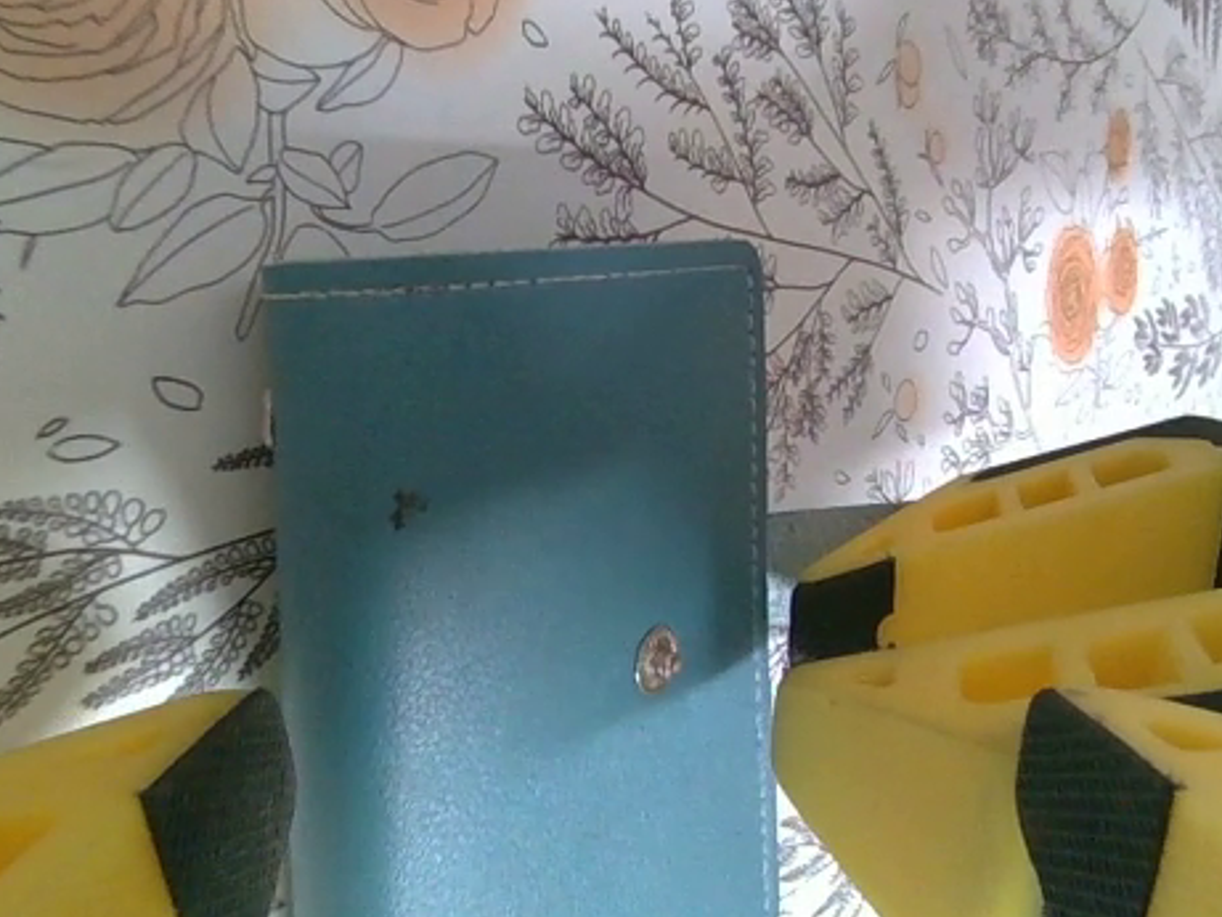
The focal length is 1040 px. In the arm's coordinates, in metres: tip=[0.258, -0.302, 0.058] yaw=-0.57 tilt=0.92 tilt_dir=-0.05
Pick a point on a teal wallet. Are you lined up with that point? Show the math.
Teal wallet: pixel (518, 435)
Spot straight below the gripper: (480, 673)
Gap right in the picture ≈ 0.005 m
Gap up in the picture ≈ 0.026 m
Picture right, in the arm's axes = (cos(yaw), sin(yaw)) = (cos(-0.57), sin(-0.57)) = (0.842, -0.540)
Picture up, in the arm's axes = (-sin(yaw), cos(yaw)) = (0.540, 0.842)
Move = gap right × picture right + gap up × picture up = 0.005 × (0.842, -0.540) + 0.026 × (0.540, 0.842) = (0.018, 0.019) m
Target = tip + move = (0.258, -0.302) + (0.018, 0.019) = (0.276, -0.283) m
Distance to move = √(0.018² + 0.019²) = 0.026 m
Lined up (within 0.02 m)? 0.026 ≥ 0.02, so no
